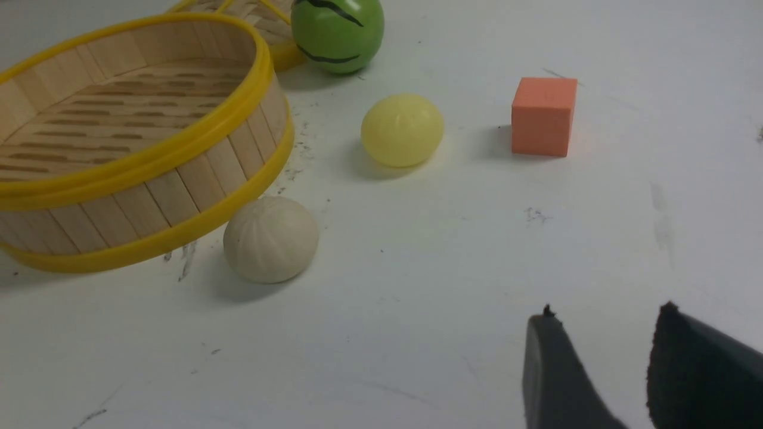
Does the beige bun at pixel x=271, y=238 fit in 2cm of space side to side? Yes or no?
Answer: No.
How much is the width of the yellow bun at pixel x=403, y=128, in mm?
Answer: 55mm.
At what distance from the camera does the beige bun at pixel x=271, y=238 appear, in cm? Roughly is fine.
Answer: 29cm.
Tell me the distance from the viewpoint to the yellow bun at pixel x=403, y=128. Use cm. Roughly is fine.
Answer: 34cm.
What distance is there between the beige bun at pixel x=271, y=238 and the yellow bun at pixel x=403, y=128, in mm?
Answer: 110mm.
